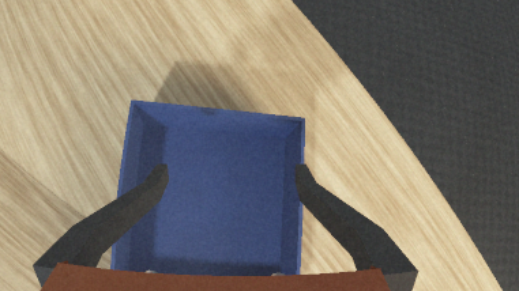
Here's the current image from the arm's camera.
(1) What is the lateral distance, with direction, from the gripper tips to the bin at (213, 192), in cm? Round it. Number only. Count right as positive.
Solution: -2
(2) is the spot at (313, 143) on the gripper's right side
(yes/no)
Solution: yes
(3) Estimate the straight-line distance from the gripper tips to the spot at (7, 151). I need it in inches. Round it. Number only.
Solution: 8
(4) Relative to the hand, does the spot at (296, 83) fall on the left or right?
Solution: right
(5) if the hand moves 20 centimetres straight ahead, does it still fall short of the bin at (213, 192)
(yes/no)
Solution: no
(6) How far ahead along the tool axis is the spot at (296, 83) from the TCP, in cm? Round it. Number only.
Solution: 14
